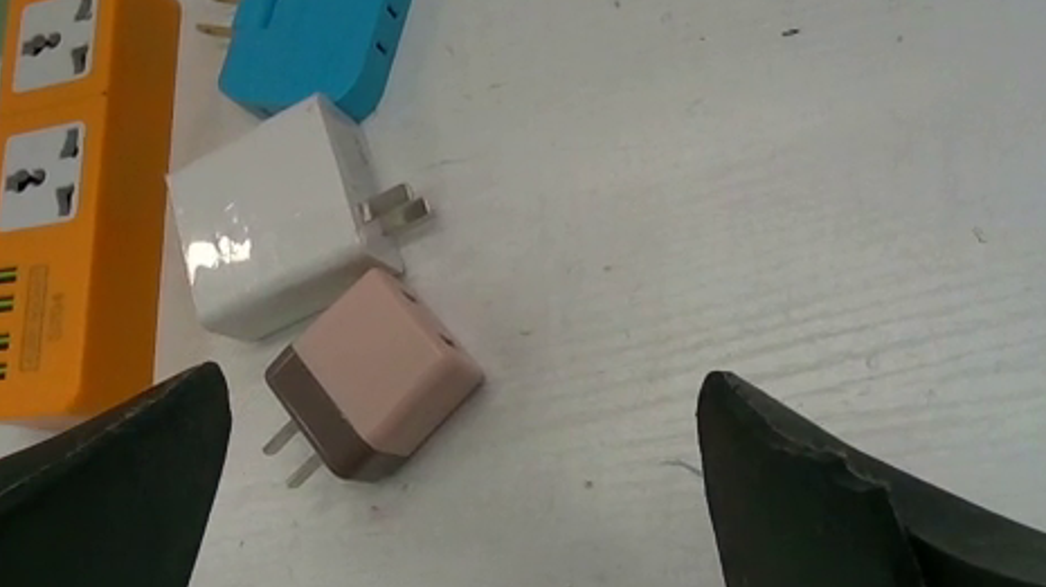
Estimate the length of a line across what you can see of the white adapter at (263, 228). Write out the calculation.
Physical size ≈ 6.0 cm
Edges: (187, 265), (372, 177)
Size in the image = √((372 − 187)² + (265 − 177)²) = 205 px
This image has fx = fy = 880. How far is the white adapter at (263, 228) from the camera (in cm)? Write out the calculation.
Depth = focal length × physical size ÷ size in the image = 880 × 6.0 ÷ 205 = 25.8 cm
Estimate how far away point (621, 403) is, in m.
0.234
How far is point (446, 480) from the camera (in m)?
0.246
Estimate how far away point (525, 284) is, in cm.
25.1
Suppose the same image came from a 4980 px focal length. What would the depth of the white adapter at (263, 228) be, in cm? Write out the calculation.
Depth = focal length × physical size ÷ size in the image = 4980 × 6.0 ÷ 205 = 145.8 cm
